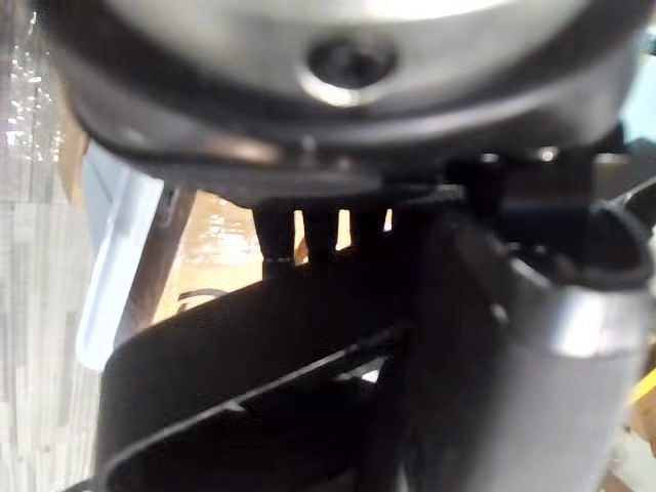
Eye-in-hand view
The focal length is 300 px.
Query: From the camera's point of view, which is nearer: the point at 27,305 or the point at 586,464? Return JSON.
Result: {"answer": "point at 586,464"}
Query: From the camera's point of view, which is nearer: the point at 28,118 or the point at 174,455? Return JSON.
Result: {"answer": "point at 174,455"}
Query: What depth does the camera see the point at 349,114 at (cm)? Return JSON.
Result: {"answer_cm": 4.9}
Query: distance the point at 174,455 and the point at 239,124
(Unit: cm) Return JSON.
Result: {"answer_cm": 6.5}
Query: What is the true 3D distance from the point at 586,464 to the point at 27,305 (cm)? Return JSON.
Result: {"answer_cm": 101.5}
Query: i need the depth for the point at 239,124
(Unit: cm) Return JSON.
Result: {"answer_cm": 5.0}
